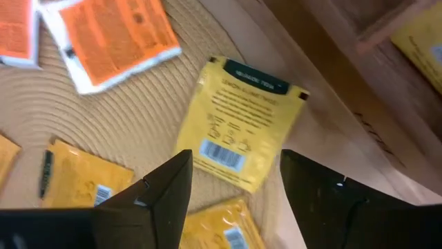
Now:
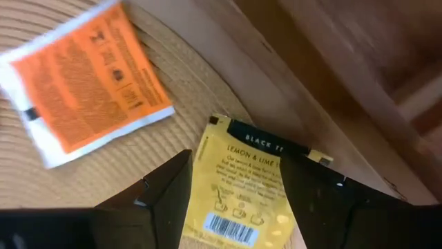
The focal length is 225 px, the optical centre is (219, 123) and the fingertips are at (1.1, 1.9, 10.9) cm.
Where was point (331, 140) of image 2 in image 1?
[309, 78]
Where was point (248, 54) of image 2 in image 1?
[243, 6]
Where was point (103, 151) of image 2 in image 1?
[123, 86]
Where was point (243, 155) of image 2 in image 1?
[234, 88]
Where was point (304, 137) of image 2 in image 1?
[286, 74]
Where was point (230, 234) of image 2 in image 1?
[220, 160]
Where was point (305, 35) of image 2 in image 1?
out of view
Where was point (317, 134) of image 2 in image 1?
[297, 73]
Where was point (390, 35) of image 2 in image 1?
out of view
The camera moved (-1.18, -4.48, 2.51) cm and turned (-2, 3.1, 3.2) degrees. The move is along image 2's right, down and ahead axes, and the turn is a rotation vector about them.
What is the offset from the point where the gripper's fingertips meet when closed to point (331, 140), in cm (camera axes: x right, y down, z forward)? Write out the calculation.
Same point in image 1: (309, 78)
Lens distortion: small
Corrected for the turn = (309, 78) rotated by (2, -3.1, -3.2) degrees = (293, 66)
Disparity in y = 66 - 140 = -74 px
Pixels from centre = 66 - 123 = -57 px
Depth = (focal length × move down - pixels from centre × move ahead) / disparity = (225 × (-4.48) - (-57) × 2.51) / (-74) = (-1008 - (-143.07)) / (-74) = -864.93 / (-74) = 11.7 cm
Right of the camera = (x - centre x) × depth / focal length = (331 - 219) × 11.7 / 225 = 5.8 cm
Down from the camera = (y - centre y) × depth / focal length = (140 - 123) × 11.7 / 225 = 0.9 cm
Offset = (right, down, depth) - fingertips = (5.8, 0.9, 11.7) - (1.1, 1.9, 10.9) = (4.7, -1.0, 0.8) cm
Between the fingers? maybe
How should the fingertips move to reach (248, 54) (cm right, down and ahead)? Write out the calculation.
Same point in image 1: (243, 6)
Lens distortion: small
Corrected for the turn = (243, 6) rotated by (2, -3.1, -3.2) degrees = (224, -5)
Disparity in y = -5 - 54 = -59 px
Pixels from centre = -5 - 123 = -128 px
Depth = (focal length × move down - pixels from centre × move ahead) / disparity = (225 × (-4.48) - (-128) × 2.51) / (-59) = (-1008 - (-321.28)) / (-59) = -686.72 / (-59) = 11.6 cm
Right of the camera = (x - centre x) × depth / focal length = (248 - 219) × 11.6 / 225 = 1.5 cm
Down from the camera = (y - centre y) × depth / focal length = (54 - 123) × 11.6 / 225 = -3.6 cm
Offset = (right, down, depth) - fingertips = (1.5, -3.6, 11.6) - (1.1, 1.9, 10.9) = (0.4, -5.5, 0.7) cm
Between the fingers? no
